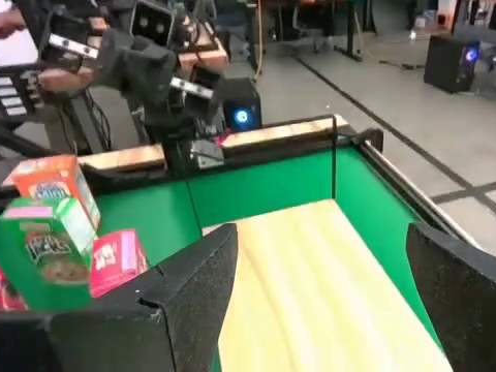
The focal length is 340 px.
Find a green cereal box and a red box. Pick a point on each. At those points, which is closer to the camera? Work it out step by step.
Green cereal box: pixel (49, 223), depth ≈ 39.0 cm
Red box: pixel (118, 253), depth ≈ 32.1 cm
Compare the depths: 32.1 < 39.0
Closer to the camera: red box
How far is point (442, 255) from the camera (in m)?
0.086
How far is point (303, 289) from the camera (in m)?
0.375
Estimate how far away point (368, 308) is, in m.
0.352
